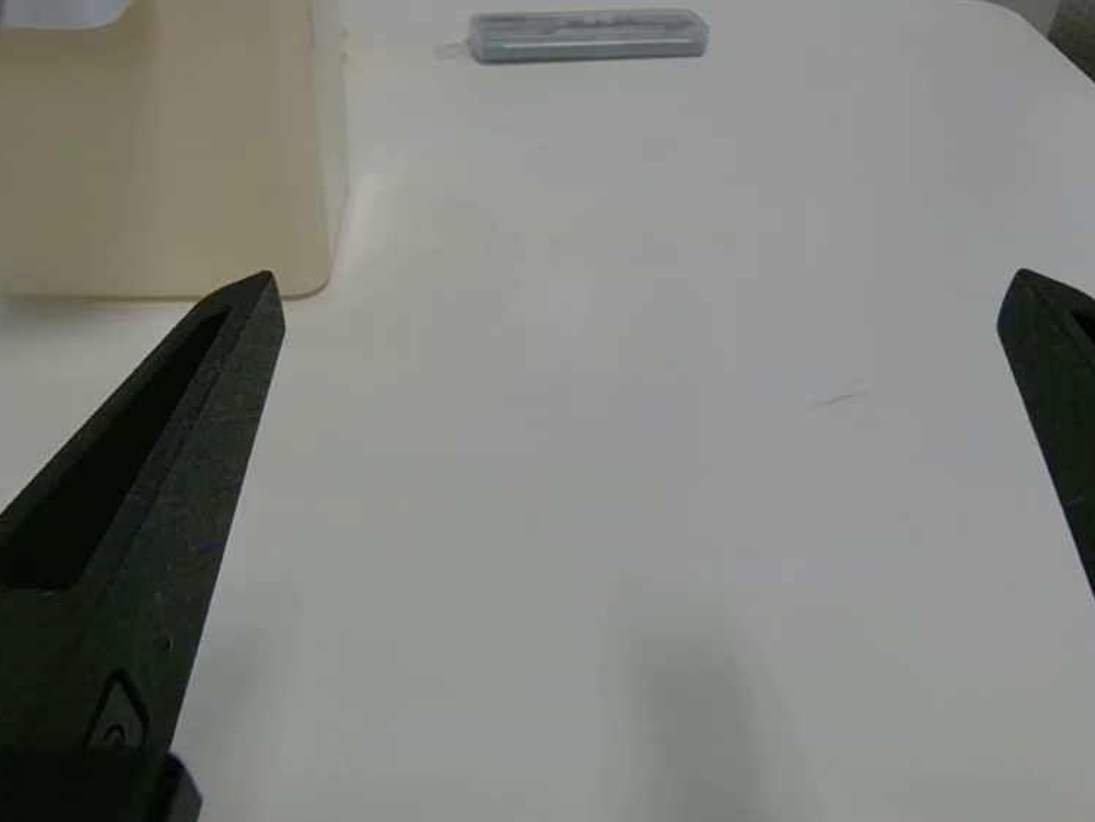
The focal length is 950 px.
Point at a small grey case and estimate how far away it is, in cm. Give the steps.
Position in the image: (610, 32)
Edge pixels: (469, 39), (707, 30)
Size in the image = √((707 − 469)² + (39 − 30)²) = 238 px
Physical size ≈ 12.9 cm
Distance = focal length × physical size / size in the image = 950 × 12.9 / 238 = 51.5 cm
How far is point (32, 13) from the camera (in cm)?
20.8
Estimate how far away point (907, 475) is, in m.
0.28
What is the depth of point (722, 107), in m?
0.47
